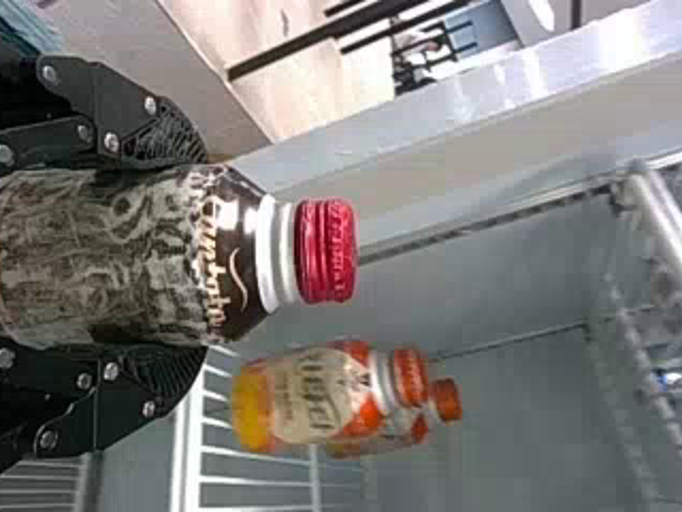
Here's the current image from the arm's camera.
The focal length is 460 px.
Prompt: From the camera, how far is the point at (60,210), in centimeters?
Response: The point at (60,210) sits about 15.0cm away.

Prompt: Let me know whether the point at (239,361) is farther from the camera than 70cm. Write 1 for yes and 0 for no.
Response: 0

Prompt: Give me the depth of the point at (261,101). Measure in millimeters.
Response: About 1227mm.

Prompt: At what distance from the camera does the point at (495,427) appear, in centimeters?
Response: Estimated at 52.2cm.

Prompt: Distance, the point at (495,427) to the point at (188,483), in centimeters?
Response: Somewhere around 37.7cm.

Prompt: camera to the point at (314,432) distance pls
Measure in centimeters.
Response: It's about 29.1cm away.

